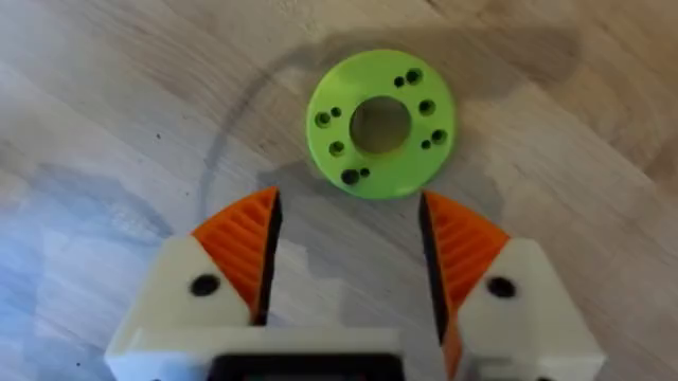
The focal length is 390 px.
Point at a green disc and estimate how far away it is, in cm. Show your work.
Pixel: (387, 75)
Edge pixels: (306, 124), (455, 124)
Span in the image = 455 - 306 = 149 px
Physical span ≈ 8.5 cm
Depth = focal length * physical span / span in the image = 390 * 8.5 / 149 = 22.2 cm
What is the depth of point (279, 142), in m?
0.247
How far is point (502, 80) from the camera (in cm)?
23.4
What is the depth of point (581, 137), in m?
0.242
